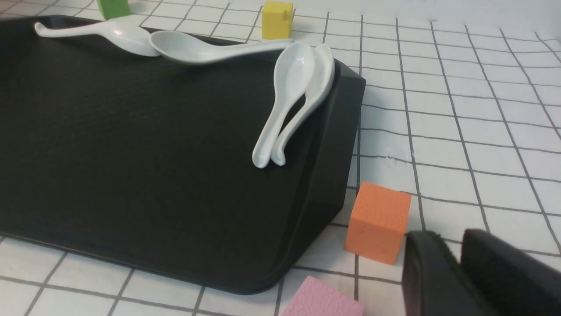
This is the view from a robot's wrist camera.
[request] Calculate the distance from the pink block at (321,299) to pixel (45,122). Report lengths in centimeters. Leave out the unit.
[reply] 28.2
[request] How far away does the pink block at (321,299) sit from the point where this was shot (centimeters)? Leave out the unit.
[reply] 20.5
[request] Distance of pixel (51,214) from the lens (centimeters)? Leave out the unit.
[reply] 27.2
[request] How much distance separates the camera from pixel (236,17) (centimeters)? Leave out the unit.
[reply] 51.8
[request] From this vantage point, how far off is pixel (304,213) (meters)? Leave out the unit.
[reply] 0.255
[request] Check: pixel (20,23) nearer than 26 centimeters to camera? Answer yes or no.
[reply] no
